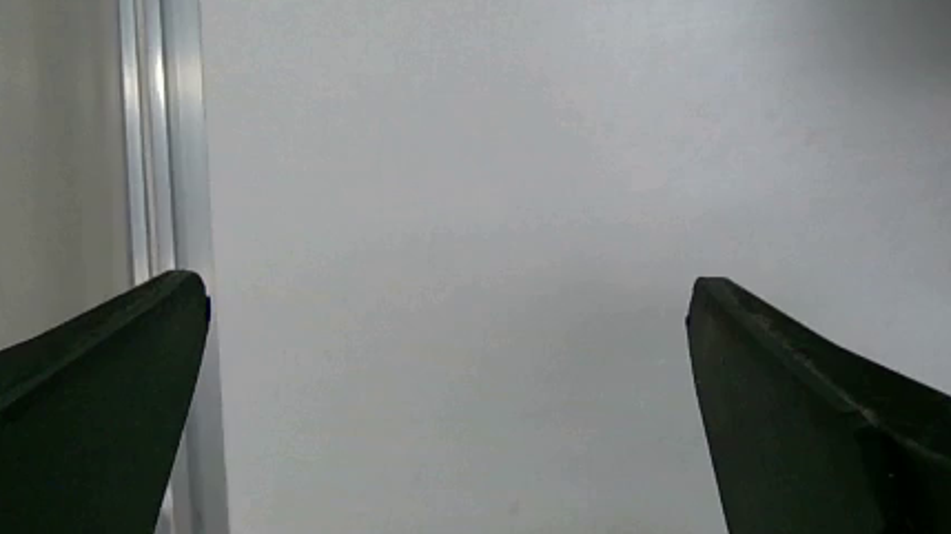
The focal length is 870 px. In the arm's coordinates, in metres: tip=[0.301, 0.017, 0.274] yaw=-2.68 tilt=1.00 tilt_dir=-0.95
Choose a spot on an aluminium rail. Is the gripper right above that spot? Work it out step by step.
Aluminium rail: pixel (158, 100)
Spot straight below the gripper: (606, 284)
Gap right in the picture ~ -0.267 m
Gap up in the picture ~ 0.107 m
Picture right, in the arm's axes = (cos(yaw), sin(yaw)) = (cos(-2.68), sin(-2.68)) = (-0.895, -0.445)
Picture up, in the arm's axes = (-sin(yaw), cos(yaw)) = (0.445, -0.895)
Move = gap right * picture right + gap up * picture up = -0.267 * (-0.895, -0.445) + 0.107 * (0.445, -0.895) = (0.287, 0.023) m
Target = tip + move = (0.301, 0.017) + (0.287, 0.023) = (0.588, 0.040) m
Length of the move = sqrt(0.287**2 + 0.023**2) = 0.288 m
Lined up (within 0.02 m)? 0.288 >= 0.02, so no
